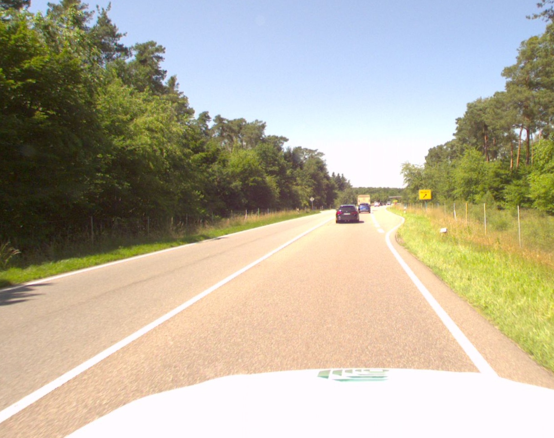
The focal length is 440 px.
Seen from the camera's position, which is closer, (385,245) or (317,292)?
(317,292)

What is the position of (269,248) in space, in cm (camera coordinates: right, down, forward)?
(-14, 100, 1574)

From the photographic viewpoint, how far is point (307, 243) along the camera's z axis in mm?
17566

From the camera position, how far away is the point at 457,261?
9650 millimetres

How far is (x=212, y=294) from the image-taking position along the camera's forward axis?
7.90 metres

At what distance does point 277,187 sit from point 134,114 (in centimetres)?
4333

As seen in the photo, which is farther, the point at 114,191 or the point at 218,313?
the point at 114,191

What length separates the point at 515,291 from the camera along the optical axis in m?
6.70

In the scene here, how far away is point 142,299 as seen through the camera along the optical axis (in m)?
7.87

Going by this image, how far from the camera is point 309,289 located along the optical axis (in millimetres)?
8159

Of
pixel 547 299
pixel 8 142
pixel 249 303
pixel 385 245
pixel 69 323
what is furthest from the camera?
pixel 8 142

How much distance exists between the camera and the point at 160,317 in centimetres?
643

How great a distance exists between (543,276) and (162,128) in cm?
2575

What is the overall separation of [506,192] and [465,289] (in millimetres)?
52175

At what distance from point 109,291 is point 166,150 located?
25196 millimetres

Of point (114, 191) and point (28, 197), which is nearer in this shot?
point (28, 197)

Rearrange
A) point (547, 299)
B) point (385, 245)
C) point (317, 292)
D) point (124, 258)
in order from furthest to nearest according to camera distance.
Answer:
point (385, 245) > point (124, 258) > point (317, 292) > point (547, 299)

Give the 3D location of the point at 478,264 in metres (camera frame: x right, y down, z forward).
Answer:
(4.72, 1.04, 9.70)

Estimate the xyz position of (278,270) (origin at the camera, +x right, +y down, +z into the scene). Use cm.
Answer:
(12, 117, 1037)

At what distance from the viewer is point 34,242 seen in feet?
56.2

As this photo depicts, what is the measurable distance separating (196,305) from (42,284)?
14.4 ft

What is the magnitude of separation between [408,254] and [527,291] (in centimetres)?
633

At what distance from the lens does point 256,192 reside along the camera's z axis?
58776mm
